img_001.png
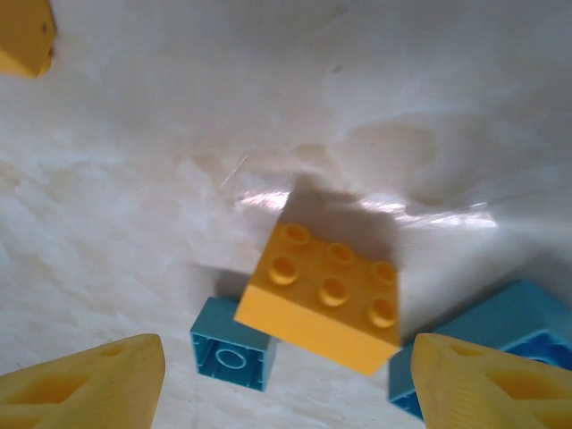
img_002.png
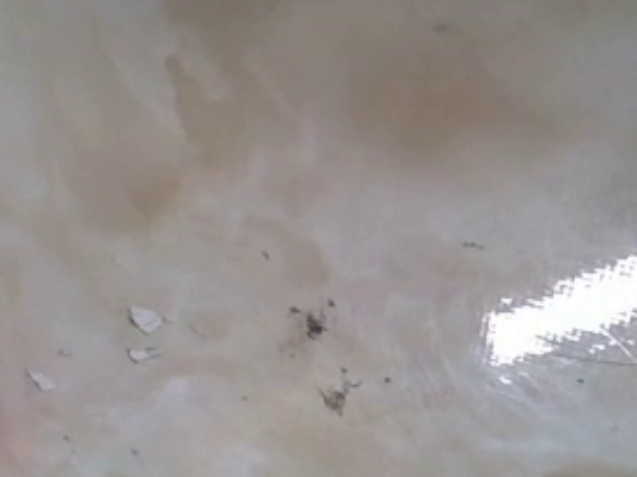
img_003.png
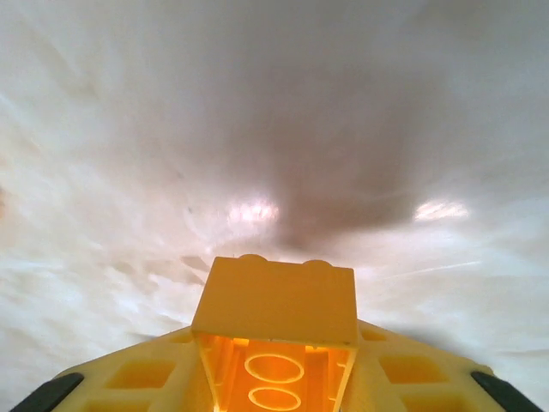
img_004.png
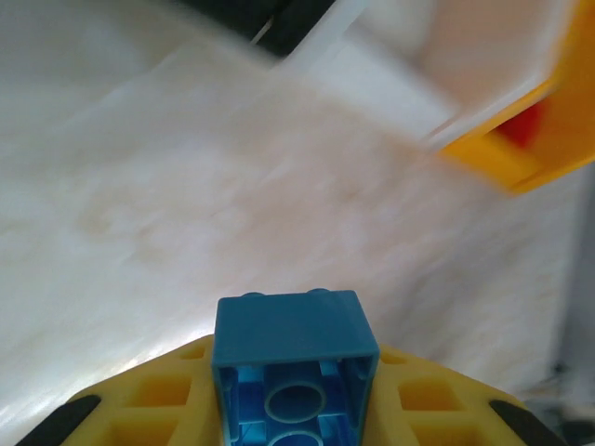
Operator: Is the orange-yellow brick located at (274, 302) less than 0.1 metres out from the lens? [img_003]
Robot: Yes
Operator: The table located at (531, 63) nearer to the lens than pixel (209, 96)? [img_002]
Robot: Yes
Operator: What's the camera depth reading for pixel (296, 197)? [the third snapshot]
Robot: Pixel (296, 197) sits about 0.104 metres away.
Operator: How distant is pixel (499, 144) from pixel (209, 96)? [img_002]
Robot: The distance is about 0.049 metres.
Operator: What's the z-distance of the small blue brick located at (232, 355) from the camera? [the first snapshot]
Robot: It's roughly 0.148 metres from the lens.
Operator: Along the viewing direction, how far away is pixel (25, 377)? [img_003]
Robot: The depth is 0.251 metres.
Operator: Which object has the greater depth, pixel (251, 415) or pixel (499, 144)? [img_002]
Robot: I'd go with pixel (251, 415).
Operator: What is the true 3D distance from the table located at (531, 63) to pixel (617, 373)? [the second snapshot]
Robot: The distance is about 0.050 metres.
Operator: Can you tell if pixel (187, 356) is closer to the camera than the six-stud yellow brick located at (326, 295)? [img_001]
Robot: No
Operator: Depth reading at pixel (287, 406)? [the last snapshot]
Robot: Roughly 0.076 metres.
